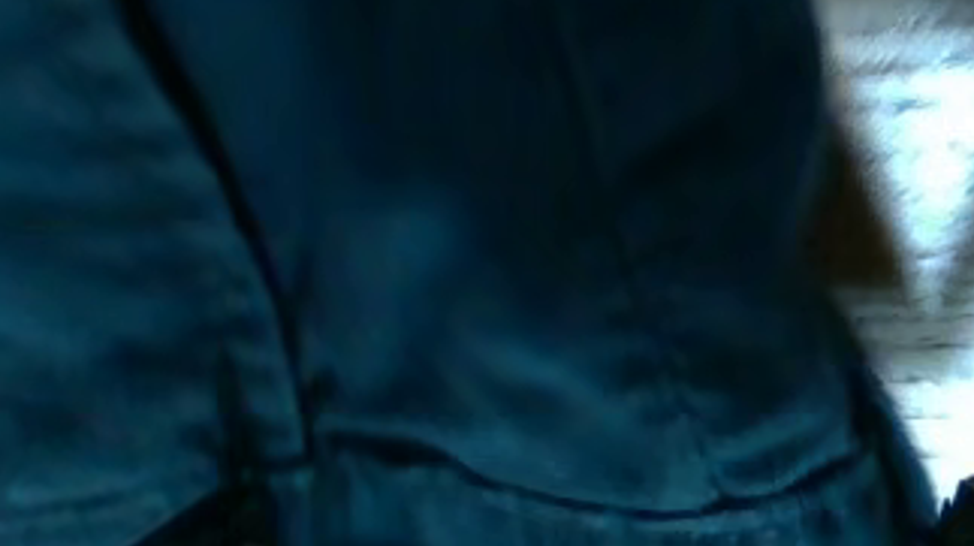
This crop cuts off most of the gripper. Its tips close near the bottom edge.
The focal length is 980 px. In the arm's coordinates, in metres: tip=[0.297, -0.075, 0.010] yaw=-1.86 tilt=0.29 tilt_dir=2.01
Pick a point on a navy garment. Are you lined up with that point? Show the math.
Navy garment: at (230, 98)
Going straight down, the gripper lands at: (627, 441)
Gap right in the image ≈ -0.041 m
Gap up in the image ≈ 0.034 m
Image right, in the arm's axes = (cos(yaw), sin(yaw)) = (cos(-1.86), sin(-1.86)) = (-0.285, -0.958)
Image up, in the arm's axes = (-sin(yaw), cos(yaw)) = (0.958, -0.285)
Move = gap right * image right + gap up * image up = -0.041 * (-0.285, -0.958) + 0.034 * (0.958, -0.285) = (0.044, 0.030) m
New position = tip + move = (0.297, -0.075) + (0.044, 0.030) = (0.341, -0.045) m
Length of the move = sqrt(0.044^2 + 0.030^2) = 0.053 m
Lined up (within 0.02 m)? 0.053 >= 0.02, so no
